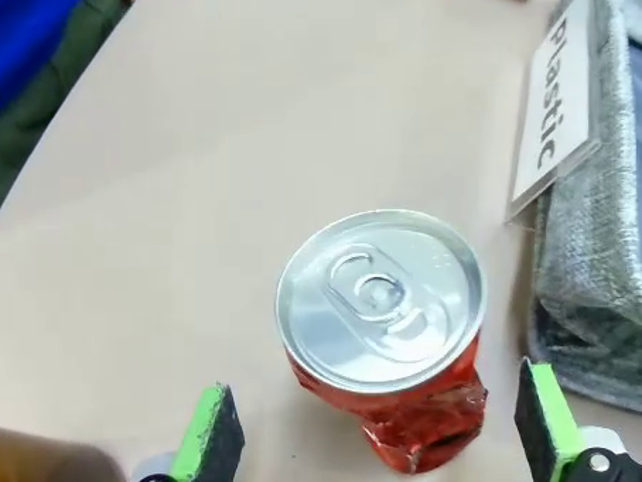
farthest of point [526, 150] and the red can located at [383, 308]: Point [526, 150].
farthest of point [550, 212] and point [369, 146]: Point [369, 146].
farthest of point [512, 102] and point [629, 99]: Point [512, 102].
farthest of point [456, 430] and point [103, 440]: Point [103, 440].
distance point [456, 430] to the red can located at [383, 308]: 88 millimetres.
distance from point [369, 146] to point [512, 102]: 96 millimetres.
